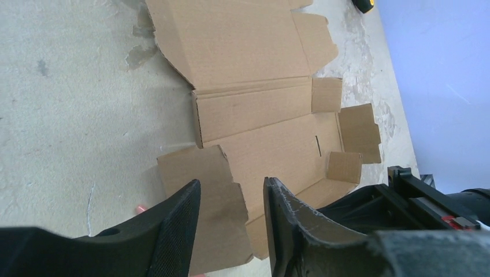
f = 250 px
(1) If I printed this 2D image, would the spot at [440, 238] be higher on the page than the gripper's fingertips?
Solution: no
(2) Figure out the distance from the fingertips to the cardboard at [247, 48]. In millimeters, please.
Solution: 169
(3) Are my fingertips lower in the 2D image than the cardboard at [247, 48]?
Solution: yes
